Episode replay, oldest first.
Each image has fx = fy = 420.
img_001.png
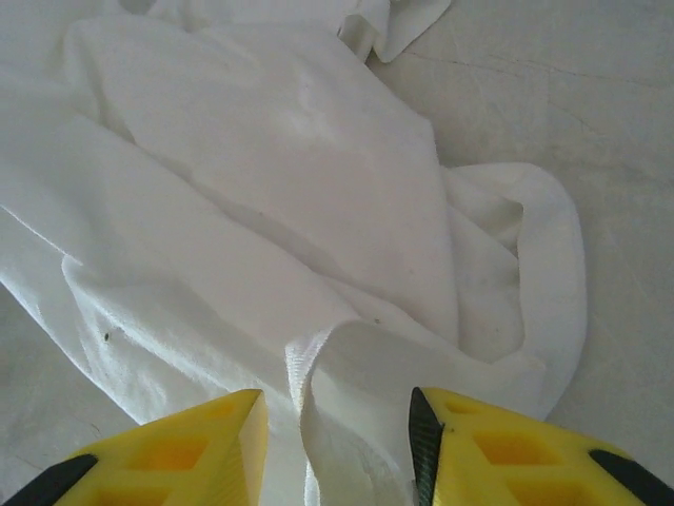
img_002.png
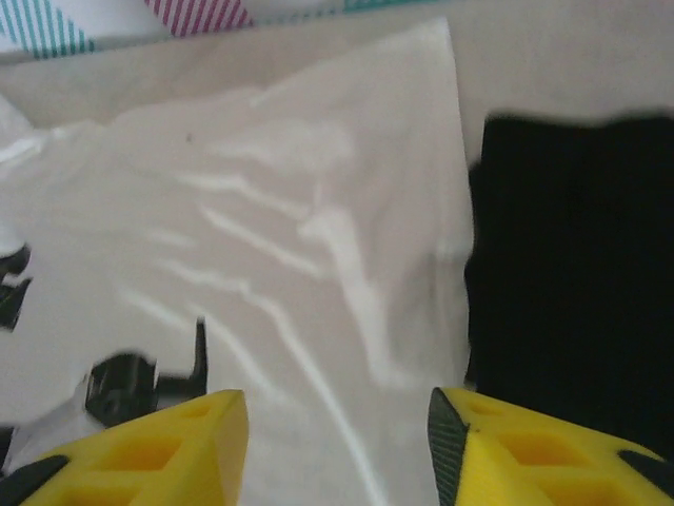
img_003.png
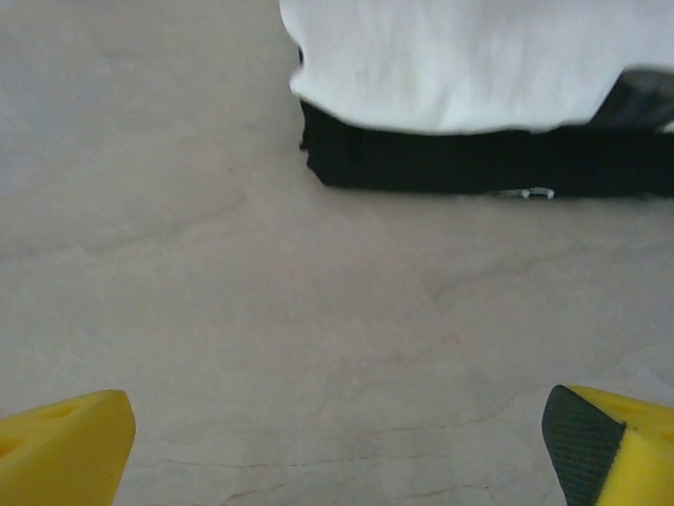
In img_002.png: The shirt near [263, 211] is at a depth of 0.316 m.
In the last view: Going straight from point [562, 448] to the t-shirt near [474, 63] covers 0.148 m.
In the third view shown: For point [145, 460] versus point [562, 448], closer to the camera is point [562, 448].
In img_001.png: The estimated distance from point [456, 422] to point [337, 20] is 0.244 m.
